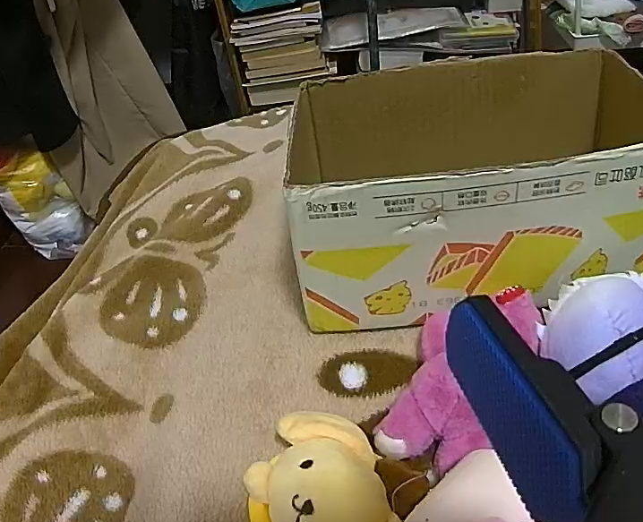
depth order pixel 281,310 vs the open yellow-printed cardboard box @ 490,205 - farther = pixel 281,310
pixel of the pink plush animal = 427,411
farther from viewpoint pixel 69,494 vs pixel 427,126 = pixel 427,126
yellow floppy-eared dog plush position in the image = 324,518
